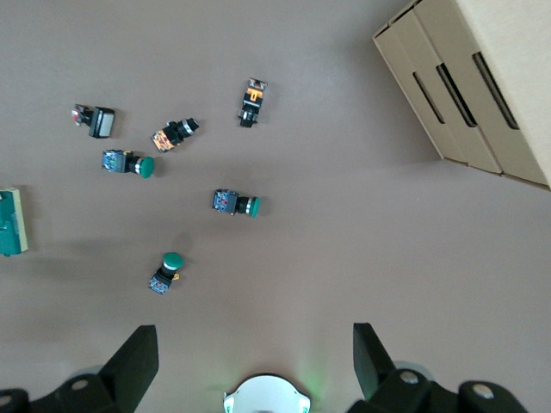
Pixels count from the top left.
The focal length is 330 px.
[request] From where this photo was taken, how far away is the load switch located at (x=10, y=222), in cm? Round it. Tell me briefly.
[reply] The depth of the load switch located at (x=10, y=222) is 60cm.
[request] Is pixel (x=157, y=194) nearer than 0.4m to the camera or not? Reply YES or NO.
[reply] NO.
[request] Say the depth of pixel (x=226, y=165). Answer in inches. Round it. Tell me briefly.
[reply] Measured from the camera, pixel (x=226, y=165) is 23in away.
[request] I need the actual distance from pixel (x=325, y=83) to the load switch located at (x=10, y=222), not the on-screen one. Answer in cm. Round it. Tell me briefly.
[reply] The 3D distance between pixel (x=325, y=83) and the load switch located at (x=10, y=222) comes to 61cm.
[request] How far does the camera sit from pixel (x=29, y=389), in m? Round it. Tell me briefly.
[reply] The distance between the lens and pixel (x=29, y=389) is 0.74m.
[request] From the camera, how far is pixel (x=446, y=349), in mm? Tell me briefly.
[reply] Pixel (x=446, y=349) lies at roughly 696mm from the camera.
